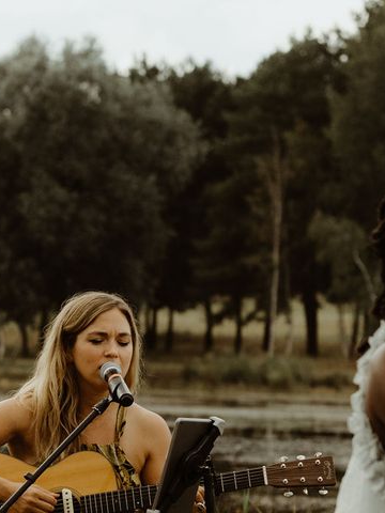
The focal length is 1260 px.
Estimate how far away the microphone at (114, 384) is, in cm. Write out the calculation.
Opposite edges: (105, 362), (126, 407)
Physical size parallel to the image plane ≈ 17.0 cm
Apparent size = √((126 − 105)² + (407 − 362)²) = 50 px
Depth = focal length × physical size / apparent size = 1260 × 17.0 / 50 = 428.4 cm
